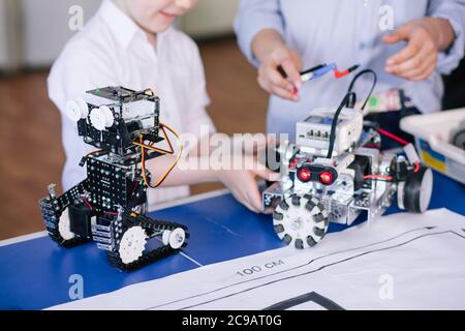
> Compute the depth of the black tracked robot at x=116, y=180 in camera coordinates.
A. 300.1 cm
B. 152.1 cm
B
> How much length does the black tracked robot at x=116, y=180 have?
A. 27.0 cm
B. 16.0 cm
A
